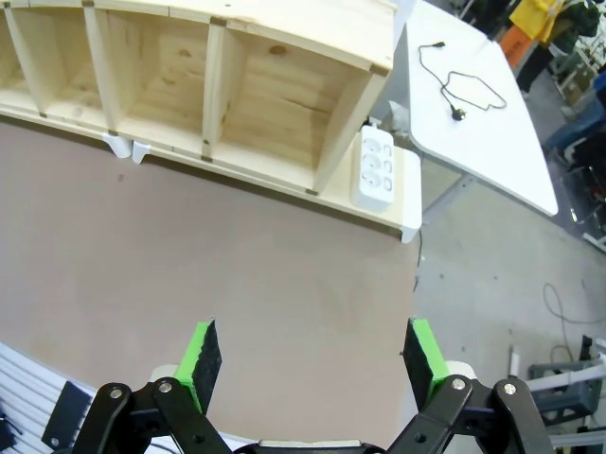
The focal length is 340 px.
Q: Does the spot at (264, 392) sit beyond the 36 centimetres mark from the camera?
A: Yep
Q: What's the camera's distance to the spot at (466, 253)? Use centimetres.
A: Roughly 192.0 centimetres
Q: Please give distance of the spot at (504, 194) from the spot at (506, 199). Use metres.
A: Roughly 0.040 metres
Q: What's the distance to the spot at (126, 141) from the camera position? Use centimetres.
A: Roughly 55.8 centimetres
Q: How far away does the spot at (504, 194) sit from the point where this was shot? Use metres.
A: Roughly 2.289 metres
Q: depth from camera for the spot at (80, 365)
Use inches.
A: Roughly 16.4 inches
